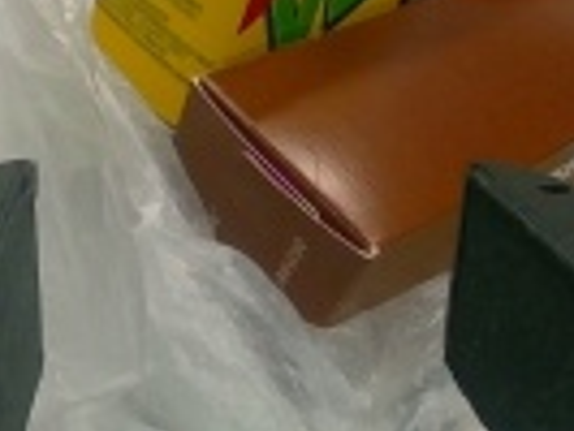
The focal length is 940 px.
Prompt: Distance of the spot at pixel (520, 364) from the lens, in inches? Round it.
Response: Looks like 4 in.

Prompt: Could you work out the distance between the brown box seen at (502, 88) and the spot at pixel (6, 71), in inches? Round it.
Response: Close to 5 in.

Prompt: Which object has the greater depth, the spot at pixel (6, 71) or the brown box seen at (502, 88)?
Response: The brown box seen at (502, 88) is further.

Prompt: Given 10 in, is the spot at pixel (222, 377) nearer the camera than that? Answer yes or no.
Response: yes

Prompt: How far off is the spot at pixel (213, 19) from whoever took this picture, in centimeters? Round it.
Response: Approximately 19 cm.

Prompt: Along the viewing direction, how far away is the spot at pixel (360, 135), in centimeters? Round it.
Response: Roughly 18 cm.

